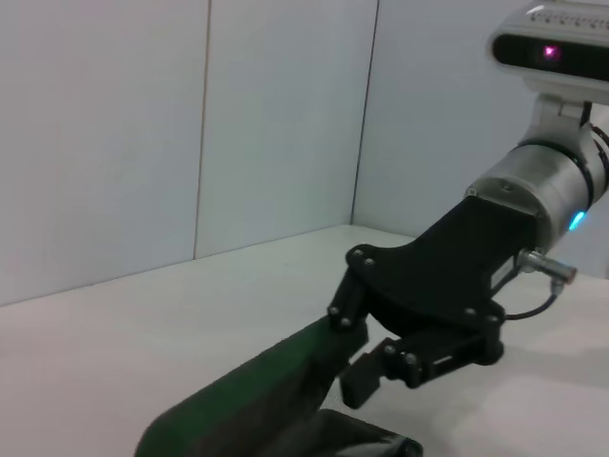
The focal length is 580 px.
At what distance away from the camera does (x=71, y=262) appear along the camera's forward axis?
52.7 centimetres

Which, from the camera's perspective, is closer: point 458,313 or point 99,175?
point 458,313

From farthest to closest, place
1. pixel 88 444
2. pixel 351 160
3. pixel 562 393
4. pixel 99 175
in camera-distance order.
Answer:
pixel 351 160 > pixel 99 175 > pixel 562 393 > pixel 88 444

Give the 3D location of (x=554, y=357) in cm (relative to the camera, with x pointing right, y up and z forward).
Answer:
(22.3, -11.0, 51.0)

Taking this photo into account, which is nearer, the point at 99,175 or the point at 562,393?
the point at 562,393

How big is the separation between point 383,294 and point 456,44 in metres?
0.658

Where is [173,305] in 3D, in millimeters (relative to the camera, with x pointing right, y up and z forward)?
(-114, -68, 533)

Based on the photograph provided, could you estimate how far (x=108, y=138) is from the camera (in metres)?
0.526

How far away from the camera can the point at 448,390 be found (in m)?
0.427

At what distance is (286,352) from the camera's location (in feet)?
0.895

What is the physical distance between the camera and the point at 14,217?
0.471 m

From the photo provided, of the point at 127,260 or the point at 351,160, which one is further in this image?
the point at 351,160

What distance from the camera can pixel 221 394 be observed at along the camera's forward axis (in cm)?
23.1

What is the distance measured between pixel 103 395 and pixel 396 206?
648 millimetres

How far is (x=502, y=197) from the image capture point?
341mm

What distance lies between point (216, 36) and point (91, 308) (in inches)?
12.09

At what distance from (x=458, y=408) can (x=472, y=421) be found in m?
0.017

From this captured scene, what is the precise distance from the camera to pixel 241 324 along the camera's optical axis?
0.508 meters

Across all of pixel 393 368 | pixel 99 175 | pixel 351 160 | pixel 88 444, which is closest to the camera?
pixel 393 368

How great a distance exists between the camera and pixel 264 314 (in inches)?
21.02

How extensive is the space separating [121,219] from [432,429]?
13.67 inches

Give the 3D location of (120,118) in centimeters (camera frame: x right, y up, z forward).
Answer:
(-16.2, 10.3, 53.2)

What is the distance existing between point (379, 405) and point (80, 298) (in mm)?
287
